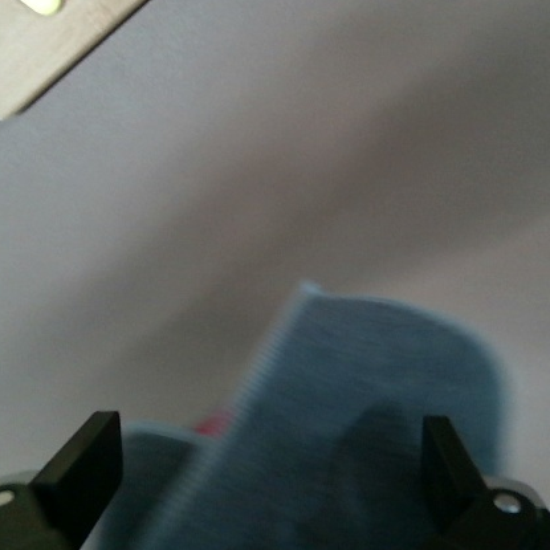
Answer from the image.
What's the straight-line gap from fingertip to the cloth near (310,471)? 18 mm
